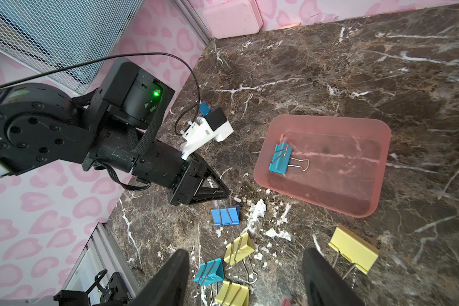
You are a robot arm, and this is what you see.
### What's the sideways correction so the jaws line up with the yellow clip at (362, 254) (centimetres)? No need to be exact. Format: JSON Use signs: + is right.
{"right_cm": 15}

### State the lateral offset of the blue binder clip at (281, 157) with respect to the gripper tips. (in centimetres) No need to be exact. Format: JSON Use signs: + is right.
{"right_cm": 7}

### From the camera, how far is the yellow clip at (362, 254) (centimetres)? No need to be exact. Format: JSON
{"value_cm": 23}

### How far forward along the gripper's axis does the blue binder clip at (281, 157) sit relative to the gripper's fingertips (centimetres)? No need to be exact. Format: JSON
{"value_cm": 23}

